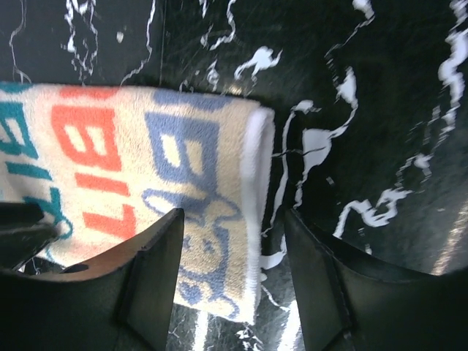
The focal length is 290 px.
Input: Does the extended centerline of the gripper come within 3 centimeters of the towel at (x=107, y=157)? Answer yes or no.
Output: No.
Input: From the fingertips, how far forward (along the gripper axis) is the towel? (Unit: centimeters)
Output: ~2.7 centimeters.
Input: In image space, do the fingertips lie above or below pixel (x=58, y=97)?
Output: Below.
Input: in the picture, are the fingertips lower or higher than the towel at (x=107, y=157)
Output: Lower.
